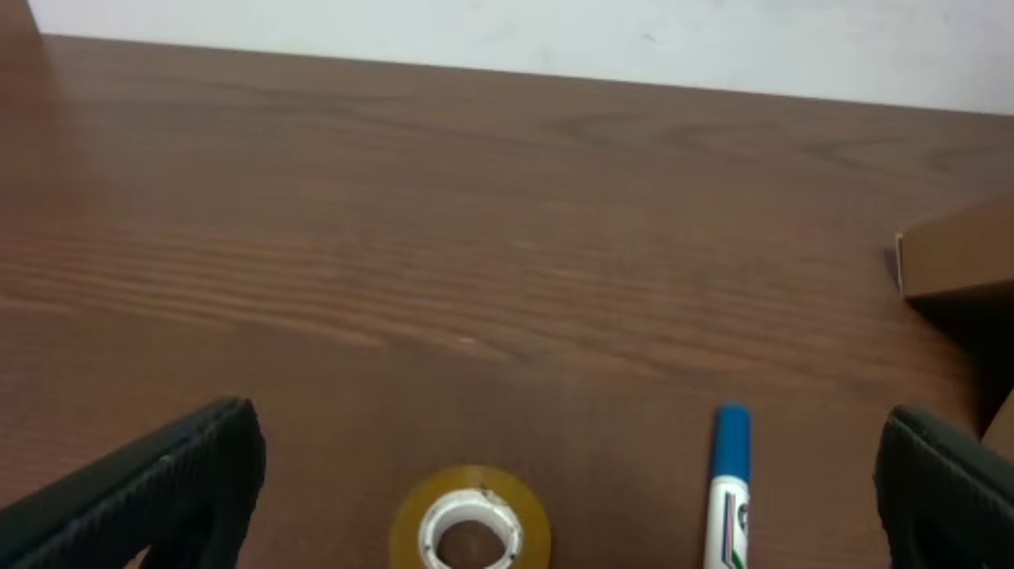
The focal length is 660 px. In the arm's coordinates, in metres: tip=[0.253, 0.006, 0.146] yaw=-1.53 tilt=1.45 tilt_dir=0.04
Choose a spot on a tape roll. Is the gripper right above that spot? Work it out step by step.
Tape roll: at (480, 494)
Spot straight below the gripper: below the image
Offset right in the image ≈ -0.023 m
Offset up in the image ≈ 0.081 m
Image right, in the arm's axes = (cos(yaw), sin(yaw)) = (cos(-1.53), sin(-1.53)) = (0.041, -0.999)
Image up, in the arm's axes = (-sin(yaw), cos(yaw)) = (0.999, 0.041)
Move = offset right * image right + offset up * image up = -0.023 * (0.041, -0.999) + 0.081 * (0.999, 0.041) = (0.080, 0.026) m
New position = tip + move = (0.253, 0.006) + (0.080, 0.026) = (0.333, 0.032) m
Distance to move = sqrt(0.080^2 + 0.026^2) = 0.084 m
Lined up (within 0.02 m)? 0.084 >= 0.02, so no
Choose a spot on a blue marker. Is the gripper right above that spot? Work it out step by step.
Blue marker: at (728, 494)
Spot straight below the gripper: below the image
Offset right in the image ≈ 0.070 m
Offset up in the image ≈ 0.087 m
Image right, in the arm's axes = (cos(yaw), sin(yaw)) = (cos(-1.53), sin(-1.53)) = (0.041, -0.999)
Image up, in the arm's axes = (-sin(yaw), cos(yaw)) = (0.999, 0.041)
Move = offset right * image right + offset up * image up = 0.070 * (0.041, -0.999) + 0.087 * (0.999, 0.041) = (0.090, -0.066) m
New position = tip + move = (0.253, 0.006) + (0.090, -0.066) = (0.343, -0.060) m
Distance to move = sqrt(0.090^2 + (-0.066)^2) = 0.112 m
Lined up (within 0.02 m)? 0.112 >= 0.02, so no
